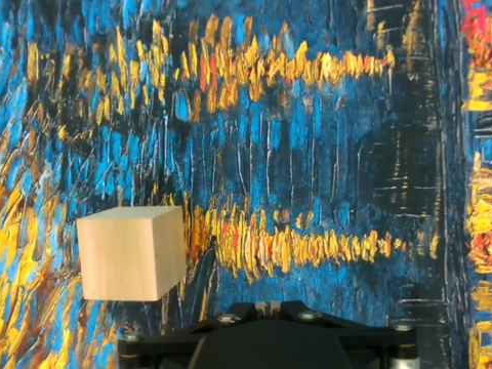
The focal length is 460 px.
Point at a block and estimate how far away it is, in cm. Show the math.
Location: (131, 242)
Edges: (80, 255), (184, 252)
Apparent size = sqrt((184 - 80)^2 + (255 - 252)^2) = 104 px
Actual size ≈ 8.1 cm
Distance from the camera = focal length * actual size / apparent size = 460 * 8.1 / 104 = 35.8 cm
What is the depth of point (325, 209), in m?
0.366
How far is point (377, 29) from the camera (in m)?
0.344
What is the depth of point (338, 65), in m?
0.351
